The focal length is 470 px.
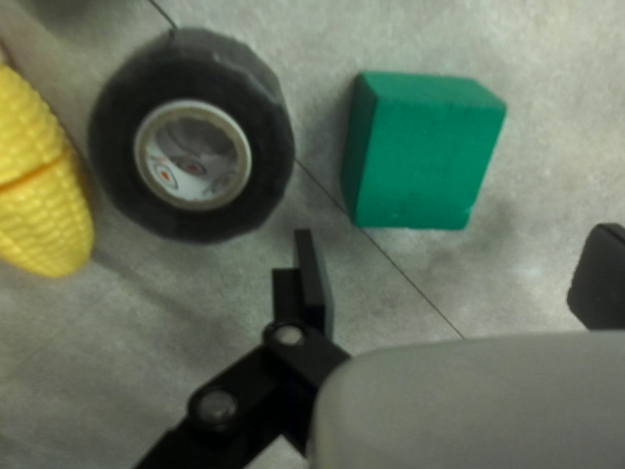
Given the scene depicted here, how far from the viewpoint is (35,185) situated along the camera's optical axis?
4.83 inches

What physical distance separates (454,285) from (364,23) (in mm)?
112

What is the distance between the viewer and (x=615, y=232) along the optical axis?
14.3cm

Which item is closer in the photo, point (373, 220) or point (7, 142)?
point (7, 142)

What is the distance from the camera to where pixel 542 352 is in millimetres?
82

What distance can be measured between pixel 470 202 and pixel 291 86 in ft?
0.21

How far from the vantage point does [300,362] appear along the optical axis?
0.322 feet

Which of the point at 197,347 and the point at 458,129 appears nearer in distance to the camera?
the point at 458,129

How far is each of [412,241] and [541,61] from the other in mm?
73

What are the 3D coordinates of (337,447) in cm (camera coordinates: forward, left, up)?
(6.9, -0.4, -3.1)

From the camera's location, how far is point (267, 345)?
4.05 inches

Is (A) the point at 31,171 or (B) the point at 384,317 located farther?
(B) the point at 384,317

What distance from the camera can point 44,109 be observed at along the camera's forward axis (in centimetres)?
12.9

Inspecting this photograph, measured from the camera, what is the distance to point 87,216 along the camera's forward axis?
141 mm

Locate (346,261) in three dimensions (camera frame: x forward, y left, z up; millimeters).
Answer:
(186, -13, -11)

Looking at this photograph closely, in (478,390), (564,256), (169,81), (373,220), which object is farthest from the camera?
(564,256)

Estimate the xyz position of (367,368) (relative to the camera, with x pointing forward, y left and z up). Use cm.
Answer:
(8.0, -0.9, -2.3)

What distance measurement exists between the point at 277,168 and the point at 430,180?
0.146 ft

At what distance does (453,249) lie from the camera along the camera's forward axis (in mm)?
187

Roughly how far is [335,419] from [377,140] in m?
0.08

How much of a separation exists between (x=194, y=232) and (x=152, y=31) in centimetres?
5.9

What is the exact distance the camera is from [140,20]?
130mm

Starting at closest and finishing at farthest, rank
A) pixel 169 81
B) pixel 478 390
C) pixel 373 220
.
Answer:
pixel 478 390, pixel 169 81, pixel 373 220
